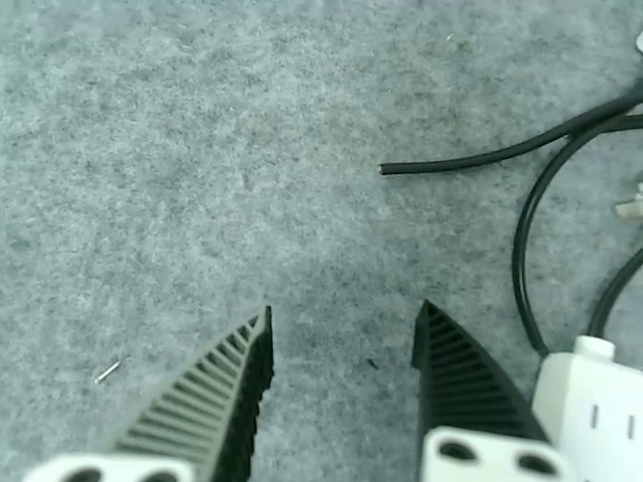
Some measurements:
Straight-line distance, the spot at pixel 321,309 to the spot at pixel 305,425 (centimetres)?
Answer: approximately 3.8 centimeters
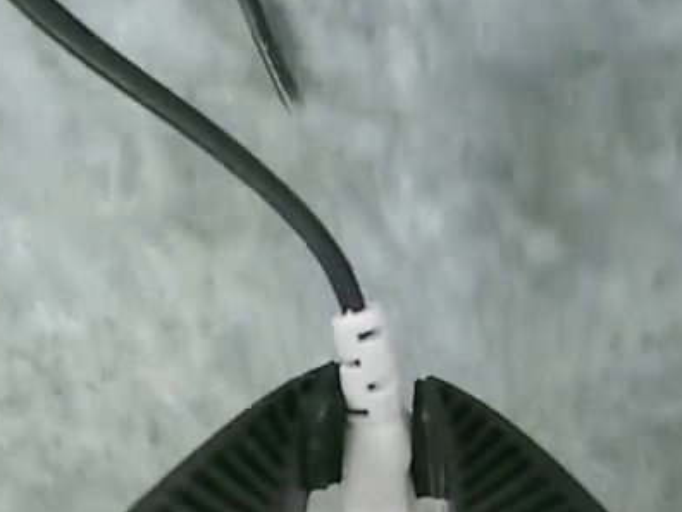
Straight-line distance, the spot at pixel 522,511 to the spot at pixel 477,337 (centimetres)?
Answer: approximately 7.6 centimeters
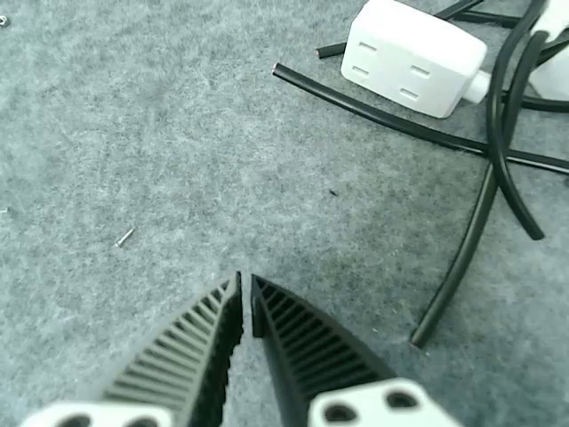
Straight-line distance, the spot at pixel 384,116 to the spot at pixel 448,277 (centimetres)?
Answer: approximately 7.1 centimeters
